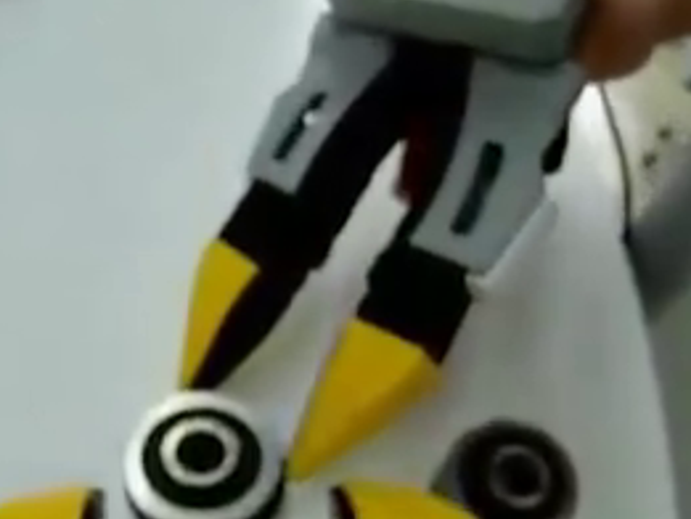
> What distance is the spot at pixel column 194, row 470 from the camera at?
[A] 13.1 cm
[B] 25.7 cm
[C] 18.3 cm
A
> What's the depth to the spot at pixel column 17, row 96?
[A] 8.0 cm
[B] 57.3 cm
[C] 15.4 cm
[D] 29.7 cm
D
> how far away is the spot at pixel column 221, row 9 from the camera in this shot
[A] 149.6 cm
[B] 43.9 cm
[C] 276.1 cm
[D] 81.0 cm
B
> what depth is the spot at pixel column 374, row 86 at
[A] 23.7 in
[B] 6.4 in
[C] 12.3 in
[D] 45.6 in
B
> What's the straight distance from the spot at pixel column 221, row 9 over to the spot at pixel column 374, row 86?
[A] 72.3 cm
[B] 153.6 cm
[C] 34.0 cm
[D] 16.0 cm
C
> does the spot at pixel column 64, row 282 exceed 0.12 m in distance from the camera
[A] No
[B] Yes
B
